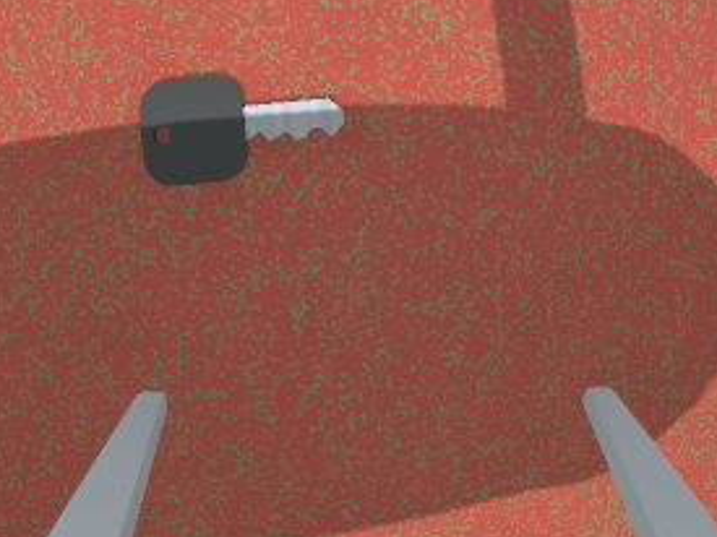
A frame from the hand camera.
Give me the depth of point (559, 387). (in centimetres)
About 16.4 cm from the camera.
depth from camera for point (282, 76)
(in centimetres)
The camera is 14.4 cm from point (282, 76).
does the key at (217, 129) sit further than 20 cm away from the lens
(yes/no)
No
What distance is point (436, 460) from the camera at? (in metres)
I'd estimate 0.166 m.
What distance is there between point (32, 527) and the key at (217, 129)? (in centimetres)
It comes to 12.0 cm.
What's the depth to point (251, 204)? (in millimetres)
The depth is 149 mm.
